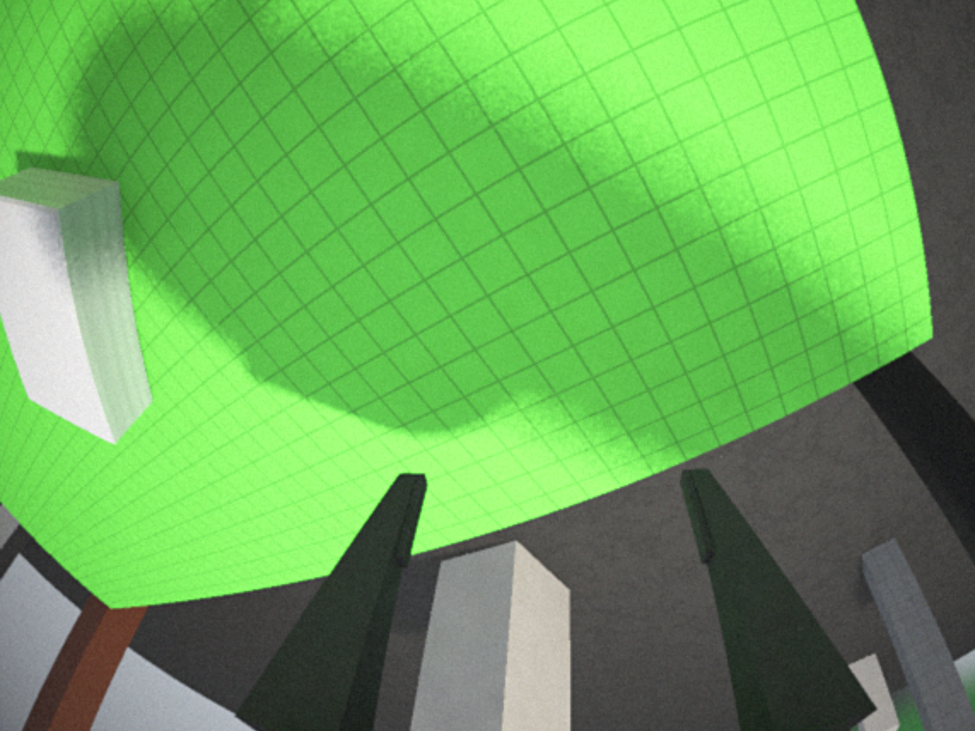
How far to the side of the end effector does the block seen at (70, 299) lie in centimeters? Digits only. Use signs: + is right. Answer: -12.1
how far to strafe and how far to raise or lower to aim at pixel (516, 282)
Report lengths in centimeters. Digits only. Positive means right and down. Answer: (-0.8, -4.5)
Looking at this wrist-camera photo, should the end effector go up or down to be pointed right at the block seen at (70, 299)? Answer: up
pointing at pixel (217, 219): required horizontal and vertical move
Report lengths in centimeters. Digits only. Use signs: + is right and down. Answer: (-8.1, -6.3)
